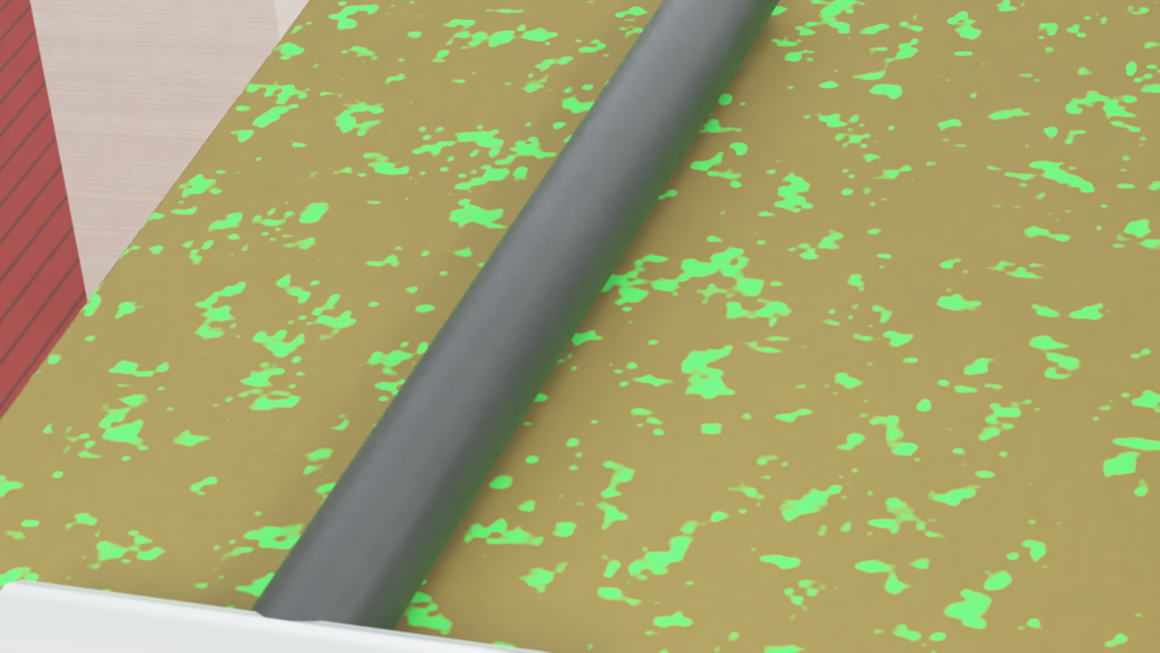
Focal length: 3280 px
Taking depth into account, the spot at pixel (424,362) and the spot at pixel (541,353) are 3 centimetres apart.
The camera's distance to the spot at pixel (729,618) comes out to 63 centimetres.
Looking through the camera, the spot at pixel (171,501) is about 68 centimetres away.
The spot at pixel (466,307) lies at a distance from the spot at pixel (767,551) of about 9 centimetres.
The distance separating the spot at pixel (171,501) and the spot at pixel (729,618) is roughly 13 centimetres.
